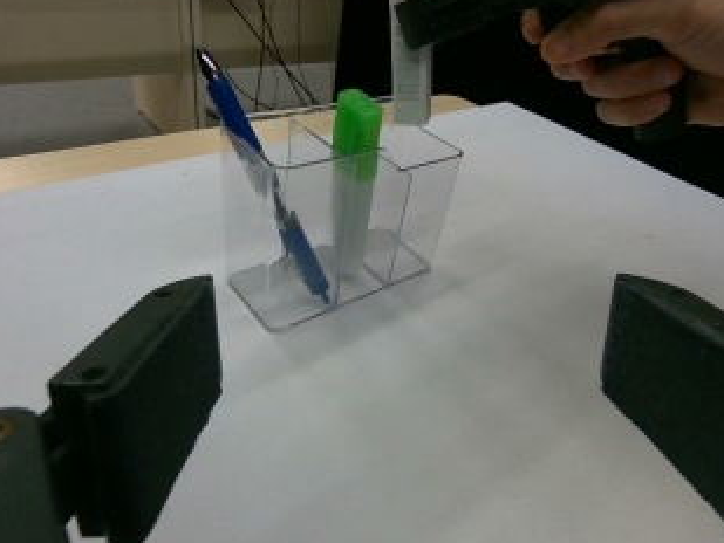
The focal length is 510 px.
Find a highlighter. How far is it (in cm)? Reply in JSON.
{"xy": [359, 111], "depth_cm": 24.0}
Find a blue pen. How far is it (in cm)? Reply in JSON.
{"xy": [298, 249], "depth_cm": 25.4}
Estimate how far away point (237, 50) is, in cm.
188.0
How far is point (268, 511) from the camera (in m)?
0.199
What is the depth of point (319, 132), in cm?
29.2
